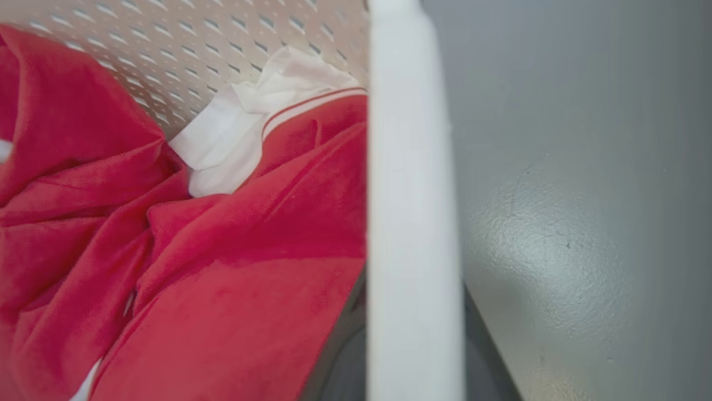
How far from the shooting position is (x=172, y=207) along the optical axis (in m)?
0.181

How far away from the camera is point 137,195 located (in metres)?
0.183

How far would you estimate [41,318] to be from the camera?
159 mm

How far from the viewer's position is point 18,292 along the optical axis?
0.526ft

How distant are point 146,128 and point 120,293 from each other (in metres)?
0.077

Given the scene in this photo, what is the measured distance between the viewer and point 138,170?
181mm

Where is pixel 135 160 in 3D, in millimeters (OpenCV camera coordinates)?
(-100, -18, 179)

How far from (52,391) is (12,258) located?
0.199 feet

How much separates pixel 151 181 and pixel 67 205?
3.4 centimetres

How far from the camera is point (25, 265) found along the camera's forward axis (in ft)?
0.522

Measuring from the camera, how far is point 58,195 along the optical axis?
16.5cm

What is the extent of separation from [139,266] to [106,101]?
0.247 ft

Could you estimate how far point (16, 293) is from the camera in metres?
0.160

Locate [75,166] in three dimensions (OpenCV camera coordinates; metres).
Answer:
(-0.122, -0.015, 0.172)

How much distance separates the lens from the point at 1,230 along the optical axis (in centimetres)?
15.5

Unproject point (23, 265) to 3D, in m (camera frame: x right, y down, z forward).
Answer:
(-0.137, 0.027, 0.159)
